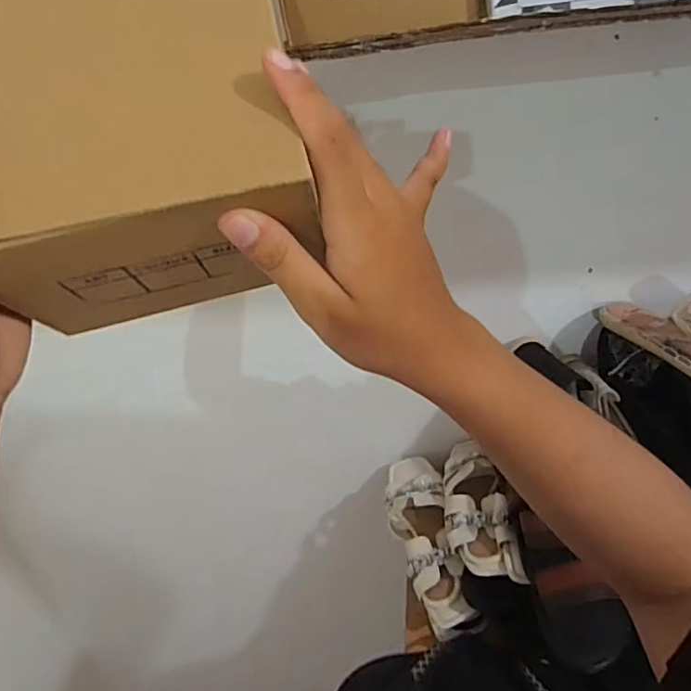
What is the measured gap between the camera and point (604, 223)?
2.327 ft

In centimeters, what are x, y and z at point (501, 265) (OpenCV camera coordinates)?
(22.7, -11.8, 76.1)

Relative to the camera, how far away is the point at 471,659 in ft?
2.290

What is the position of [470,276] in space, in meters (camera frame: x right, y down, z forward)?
(0.180, -0.101, 0.756)

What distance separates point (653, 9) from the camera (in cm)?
29.4

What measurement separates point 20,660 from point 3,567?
0.665ft

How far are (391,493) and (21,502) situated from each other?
838mm

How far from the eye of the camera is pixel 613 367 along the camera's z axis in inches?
28.16

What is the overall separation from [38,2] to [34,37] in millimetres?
20

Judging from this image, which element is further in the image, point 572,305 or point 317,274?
point 572,305

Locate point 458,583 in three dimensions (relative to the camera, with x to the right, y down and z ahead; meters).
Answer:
(0.158, 0.307, 0.767)

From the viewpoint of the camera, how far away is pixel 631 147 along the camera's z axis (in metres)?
0.653

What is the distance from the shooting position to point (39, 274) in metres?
0.232

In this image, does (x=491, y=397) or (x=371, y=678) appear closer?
(x=491, y=397)

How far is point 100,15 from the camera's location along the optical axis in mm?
257

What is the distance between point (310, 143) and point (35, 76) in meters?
0.125

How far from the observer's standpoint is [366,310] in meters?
0.232

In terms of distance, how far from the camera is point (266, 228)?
0.220 metres

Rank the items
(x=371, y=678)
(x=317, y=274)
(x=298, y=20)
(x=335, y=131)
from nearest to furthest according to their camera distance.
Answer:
1. (x=335, y=131)
2. (x=317, y=274)
3. (x=298, y=20)
4. (x=371, y=678)

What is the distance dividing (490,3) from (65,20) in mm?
254

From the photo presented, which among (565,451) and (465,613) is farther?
(465,613)

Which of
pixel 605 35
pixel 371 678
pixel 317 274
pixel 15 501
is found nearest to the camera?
pixel 317 274

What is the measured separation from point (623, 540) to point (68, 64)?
34.8cm
